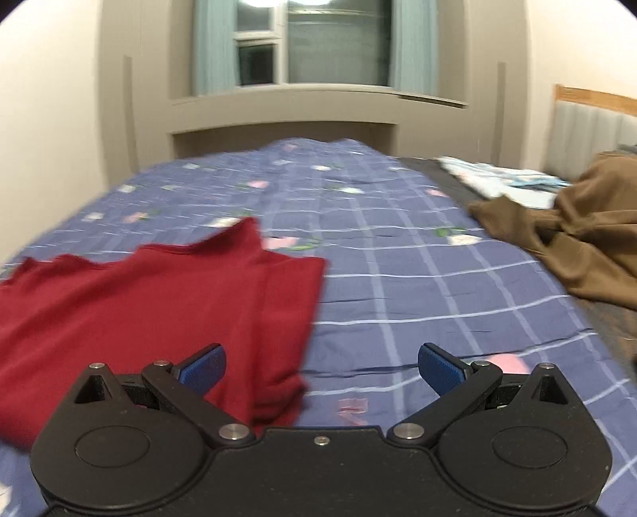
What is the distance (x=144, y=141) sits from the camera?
1.465 meters

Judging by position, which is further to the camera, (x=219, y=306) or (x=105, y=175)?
(x=105, y=175)

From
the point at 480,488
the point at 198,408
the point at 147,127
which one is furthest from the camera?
the point at 147,127

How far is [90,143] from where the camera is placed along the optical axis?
1.305 m

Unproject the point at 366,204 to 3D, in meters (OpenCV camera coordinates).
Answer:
(0.074, -0.118, 0.497)

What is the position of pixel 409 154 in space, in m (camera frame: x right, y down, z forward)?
(0.529, -0.727, 1.661)

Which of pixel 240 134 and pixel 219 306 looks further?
pixel 240 134

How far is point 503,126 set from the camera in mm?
1562

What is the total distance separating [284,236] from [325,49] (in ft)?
7.574

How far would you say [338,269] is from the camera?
0.303 metres

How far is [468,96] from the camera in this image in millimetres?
1470

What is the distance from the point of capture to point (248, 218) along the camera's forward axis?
0.288 metres

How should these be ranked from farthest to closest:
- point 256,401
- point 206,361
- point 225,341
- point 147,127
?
point 147,127, point 225,341, point 256,401, point 206,361

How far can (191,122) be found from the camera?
57.33 inches

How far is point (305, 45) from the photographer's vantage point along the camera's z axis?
185.8 centimetres

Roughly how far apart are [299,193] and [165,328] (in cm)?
41.1

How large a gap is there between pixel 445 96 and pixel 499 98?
41.4cm

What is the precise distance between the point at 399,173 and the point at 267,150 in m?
0.625

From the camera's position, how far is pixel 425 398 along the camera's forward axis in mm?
171

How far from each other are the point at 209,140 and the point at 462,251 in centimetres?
174.0

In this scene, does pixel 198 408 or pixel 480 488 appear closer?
pixel 480 488

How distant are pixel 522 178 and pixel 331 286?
951 mm

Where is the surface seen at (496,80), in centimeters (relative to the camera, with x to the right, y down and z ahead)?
(113.5, -126.3, 139.7)
